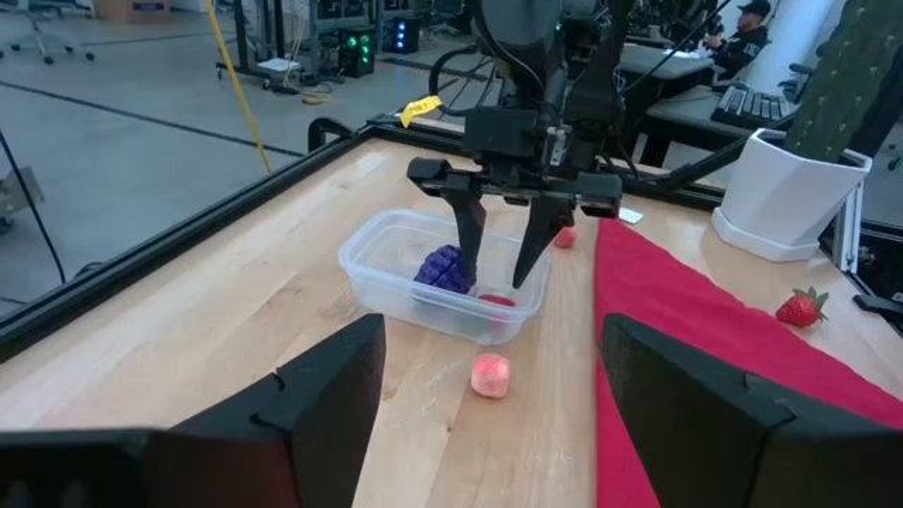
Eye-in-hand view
1. Given a maximum fingertip travel of 12 cm, is the purple fruit at 440,274 out of reach of the gripper? True or false?
True.
2. Should the gripper move up or down in the image if it needs to get away from the pink ball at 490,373?
up
